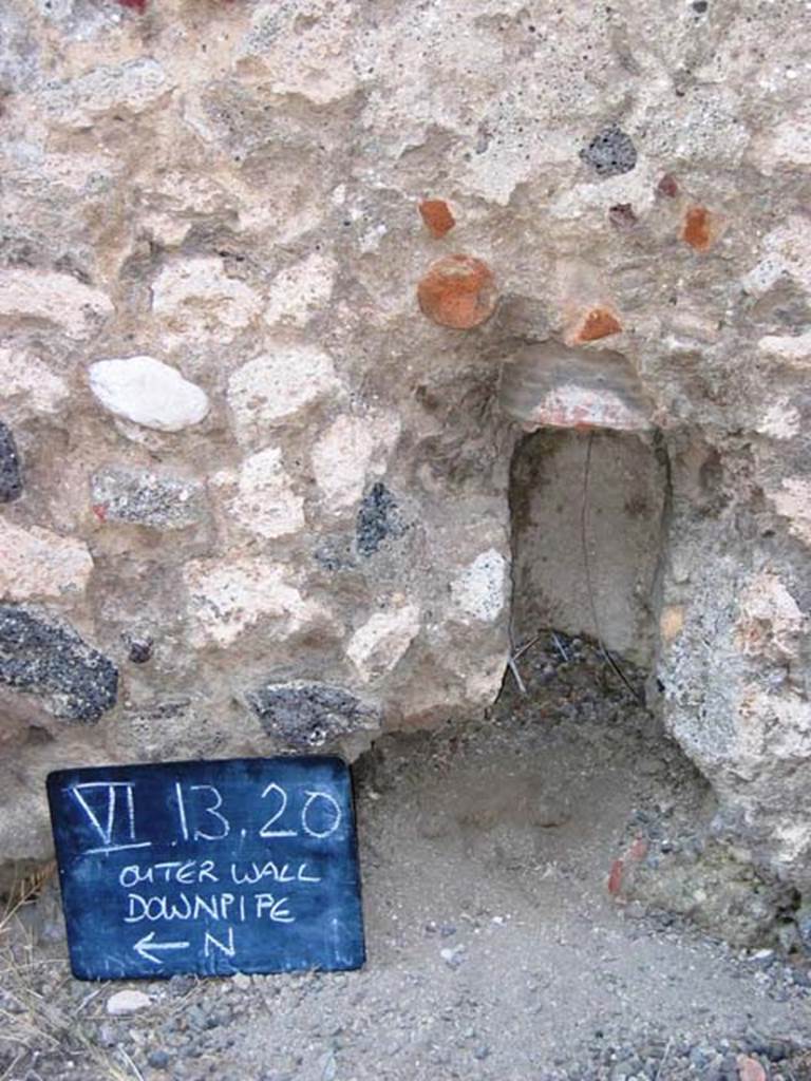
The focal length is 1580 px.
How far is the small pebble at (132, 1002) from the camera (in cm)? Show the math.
Opposite edges: (106, 1010), (150, 996)
Real span: about 5.4 cm
Span in the image = sqrt((150 - 106)^2 + (1010 - 996)^2) = 46 px
Depth = focal length * real span / span in the image = 1580 * 5.4 / 46 = 185.5 cm
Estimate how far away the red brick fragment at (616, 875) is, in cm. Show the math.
Opposite edges: (620, 859), (612, 896)
Real span: about 4.5 cm
Span in the image = sqrt((620 - 612)^2 + (896 - 859)^2) = 38 px
Depth = focal length * real span / span in the image = 1580 * 4.5 / 38 = 187.1 cm
